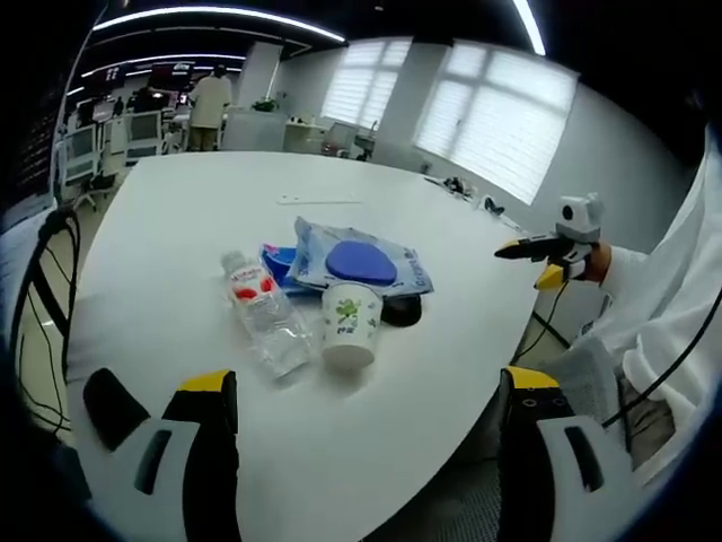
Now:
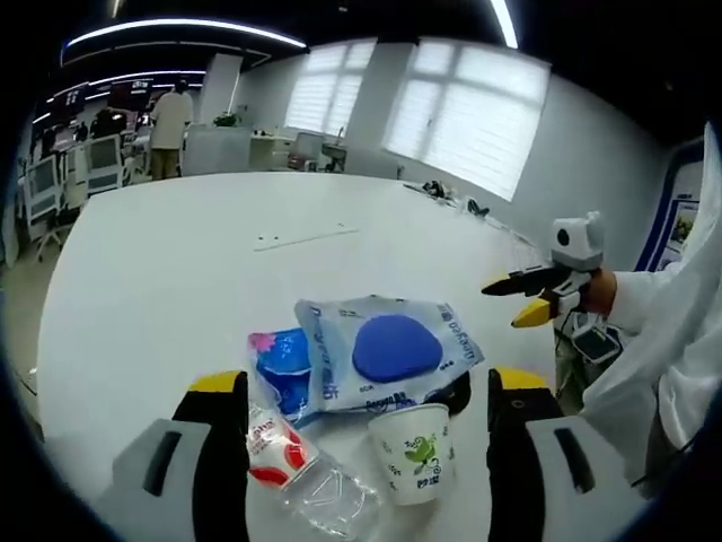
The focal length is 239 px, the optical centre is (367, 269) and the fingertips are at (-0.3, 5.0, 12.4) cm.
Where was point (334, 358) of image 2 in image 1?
[313, 255]
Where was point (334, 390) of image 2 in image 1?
[306, 271]
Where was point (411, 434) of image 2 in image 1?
[344, 296]
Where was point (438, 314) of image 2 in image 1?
[402, 252]
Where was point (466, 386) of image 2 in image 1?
[417, 309]
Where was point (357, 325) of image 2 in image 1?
[334, 242]
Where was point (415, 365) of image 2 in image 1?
[372, 276]
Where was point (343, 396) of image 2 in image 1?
[311, 276]
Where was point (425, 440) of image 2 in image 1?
[352, 303]
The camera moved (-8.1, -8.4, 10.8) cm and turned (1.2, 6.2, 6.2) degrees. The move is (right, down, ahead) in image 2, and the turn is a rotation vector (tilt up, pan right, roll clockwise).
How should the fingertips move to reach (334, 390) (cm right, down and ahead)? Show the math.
Match in image 1: (306, 271)
Lens distortion: too large to triangulate
Depth ≈ 18.4 cm
Right of the camera ≈ -2.9 cm
Down from the camera ≈ 10.4 cm
Offset = (right, down, depth) - fingertips = (-2.9, 10.4, 18.4) - (-0.3, 5.0, 12.4) = (-2.6, 5.4, 6.0) cm
Would the fingertips close on that exact spot? no
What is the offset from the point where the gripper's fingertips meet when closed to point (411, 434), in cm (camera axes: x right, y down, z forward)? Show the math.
Match in image 1: (344, 296)
Lens distortion: too large to triangulate
Depth ≈ 14.5 cm
Right of the camera ≈ 3.2 cm
Down from the camera ≈ 12.3 cm
Offset = (right, down, depth) - fingertips = (3.2, 12.3, 14.5) - (-0.3, 5.0, 12.4) = (3.5, 7.3, 2.1) cm
Would the fingertips close on that exact spot? no
